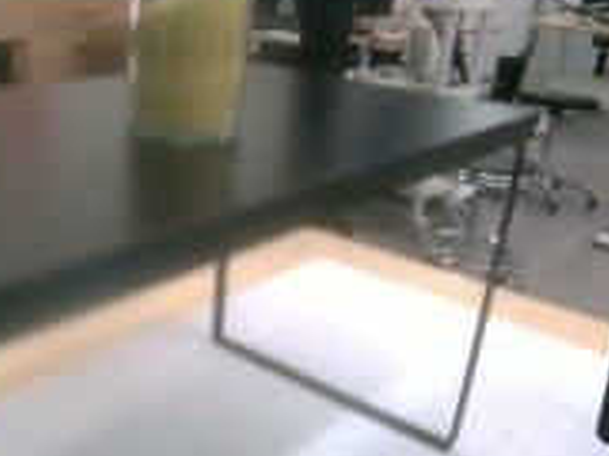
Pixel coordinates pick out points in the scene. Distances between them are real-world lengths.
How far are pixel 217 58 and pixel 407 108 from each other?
157 millimetres

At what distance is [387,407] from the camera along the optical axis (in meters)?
0.521

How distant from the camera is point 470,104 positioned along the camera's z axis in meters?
0.437

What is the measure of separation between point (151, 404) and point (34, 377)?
0.089 meters

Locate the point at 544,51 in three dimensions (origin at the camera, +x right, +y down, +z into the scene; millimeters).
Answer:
(1544, -1155, 5175)

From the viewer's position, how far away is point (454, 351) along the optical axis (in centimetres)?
61.5

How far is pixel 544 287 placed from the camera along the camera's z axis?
2545 mm

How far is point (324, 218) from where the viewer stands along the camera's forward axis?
255 millimetres

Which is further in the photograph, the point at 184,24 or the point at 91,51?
the point at 91,51

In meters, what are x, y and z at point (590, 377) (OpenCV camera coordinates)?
(0.220, 0.118, 0.603)

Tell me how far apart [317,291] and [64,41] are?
2.470 m

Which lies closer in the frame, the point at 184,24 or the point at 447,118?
the point at 184,24

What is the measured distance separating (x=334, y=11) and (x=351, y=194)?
4.452 feet

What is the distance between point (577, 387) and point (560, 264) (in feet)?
7.510

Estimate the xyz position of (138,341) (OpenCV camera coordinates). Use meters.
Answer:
(-0.131, 0.089, 0.554)

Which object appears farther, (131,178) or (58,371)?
(58,371)

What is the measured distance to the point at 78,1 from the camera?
283.1 centimetres

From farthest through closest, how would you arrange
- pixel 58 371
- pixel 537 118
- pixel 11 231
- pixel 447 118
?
pixel 58 371
pixel 537 118
pixel 447 118
pixel 11 231

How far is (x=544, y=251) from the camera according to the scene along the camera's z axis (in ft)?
9.499

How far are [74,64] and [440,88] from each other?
4.681ft

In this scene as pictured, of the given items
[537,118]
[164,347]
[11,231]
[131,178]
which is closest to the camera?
[11,231]

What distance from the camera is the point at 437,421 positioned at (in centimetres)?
51.3

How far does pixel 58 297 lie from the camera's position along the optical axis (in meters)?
0.160
